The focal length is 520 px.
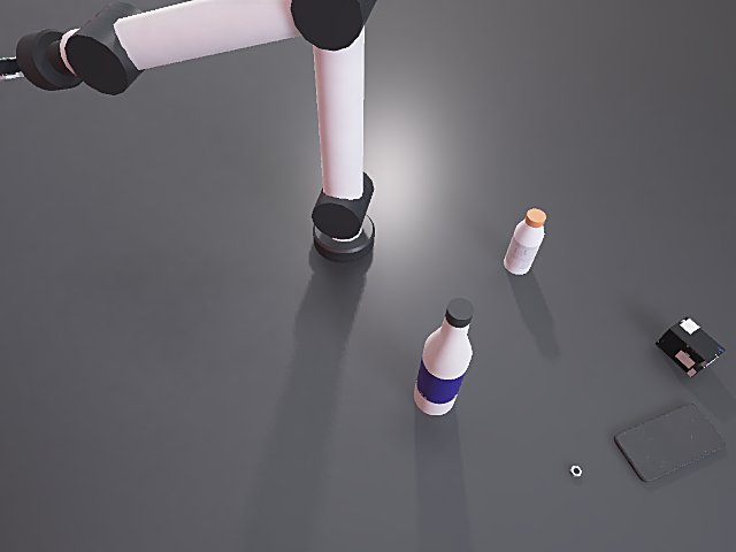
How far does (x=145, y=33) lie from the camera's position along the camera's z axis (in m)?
0.653

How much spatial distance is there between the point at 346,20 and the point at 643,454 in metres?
0.680

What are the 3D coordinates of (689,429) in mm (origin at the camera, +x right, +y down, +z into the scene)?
(457, 218, 741)

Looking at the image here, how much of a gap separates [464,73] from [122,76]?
869mm

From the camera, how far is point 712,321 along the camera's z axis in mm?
865

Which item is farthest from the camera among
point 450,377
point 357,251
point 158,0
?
point 158,0

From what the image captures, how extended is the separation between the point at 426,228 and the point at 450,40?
68.9 centimetres

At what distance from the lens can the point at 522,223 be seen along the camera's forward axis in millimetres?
847

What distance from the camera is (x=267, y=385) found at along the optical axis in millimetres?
772

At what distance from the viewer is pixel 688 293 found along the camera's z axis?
898mm

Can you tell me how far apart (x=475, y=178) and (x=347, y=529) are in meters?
0.701

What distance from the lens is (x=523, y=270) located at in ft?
2.974

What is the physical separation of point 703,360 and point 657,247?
0.265 metres

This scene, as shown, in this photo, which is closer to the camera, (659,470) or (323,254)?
(659,470)

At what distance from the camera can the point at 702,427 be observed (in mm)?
744

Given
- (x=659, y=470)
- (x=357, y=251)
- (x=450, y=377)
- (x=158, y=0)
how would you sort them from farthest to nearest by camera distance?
(x=158, y=0)
(x=357, y=251)
(x=659, y=470)
(x=450, y=377)

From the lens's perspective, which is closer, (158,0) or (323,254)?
(323,254)

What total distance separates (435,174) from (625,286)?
1.364 feet

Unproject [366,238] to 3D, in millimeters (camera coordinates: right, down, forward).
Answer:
(-3, -65, 908)

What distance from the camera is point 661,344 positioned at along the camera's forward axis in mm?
823

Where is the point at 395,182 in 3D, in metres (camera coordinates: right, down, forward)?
(0.054, -0.188, 1.048)

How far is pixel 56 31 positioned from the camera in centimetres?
74.8

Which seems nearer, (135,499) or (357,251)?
(135,499)
